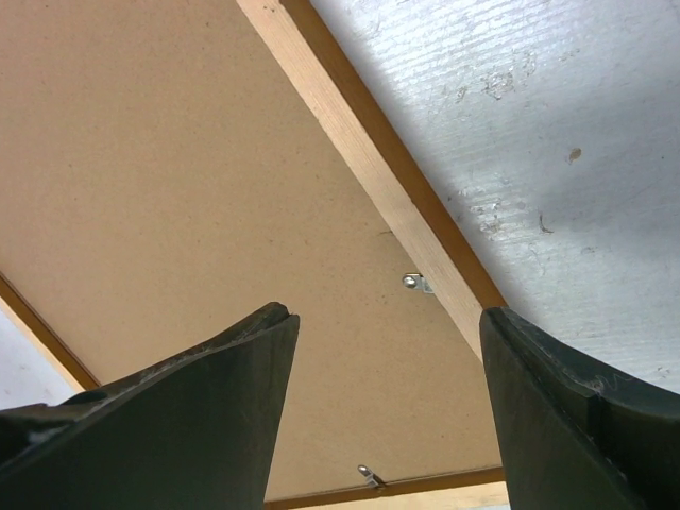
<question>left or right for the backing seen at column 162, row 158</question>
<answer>left</answer>
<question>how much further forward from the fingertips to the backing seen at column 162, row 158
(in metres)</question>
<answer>0.100 metres</answer>
